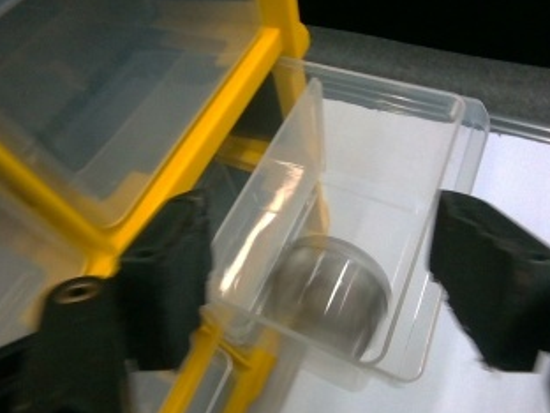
What distance is point <41, 258> from the camera at? Measure in cm. Answer in JSON.
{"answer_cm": 10.9}

What is the distance between the camera and point <390, 41>? Measure in cm. Answer in JSON.
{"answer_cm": 129.6}

Point <364, 43> is how far from the camera? Measure in cm. Answer in JSON.
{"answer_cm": 130.9}

What's the range from the camera to point <2, 191>? Measure in cm. Answer in JSON.
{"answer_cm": 9.2}

If I drew a straight line from point <390, 41> to point <18, 240>, how long would it be? Measure in cm. Answer in JSON.
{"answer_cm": 140.5}

Is point <549, 131> out past 200 centimeters from the camera? Answer in JSON.
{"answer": false}

Say the depth of point <18, 240>. Measure in cm. Answer in JSON.
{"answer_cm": 10.3}

